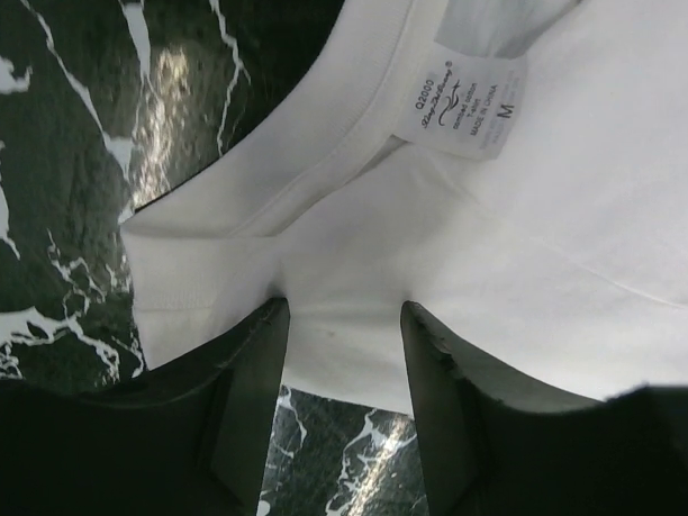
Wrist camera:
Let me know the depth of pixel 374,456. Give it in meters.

Around 0.190 meters.

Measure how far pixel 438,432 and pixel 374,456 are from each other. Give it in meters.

I'd say 0.105 meters.

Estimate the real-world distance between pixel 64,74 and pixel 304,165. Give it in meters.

I get 0.068 meters.

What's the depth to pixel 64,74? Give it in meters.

The camera is 0.116 meters from pixel 64,74.

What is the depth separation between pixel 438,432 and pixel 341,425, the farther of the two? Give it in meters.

Estimated 0.083 meters.

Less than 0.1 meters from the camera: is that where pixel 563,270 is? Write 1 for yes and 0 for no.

0

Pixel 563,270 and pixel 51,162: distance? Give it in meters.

Around 0.166 meters.

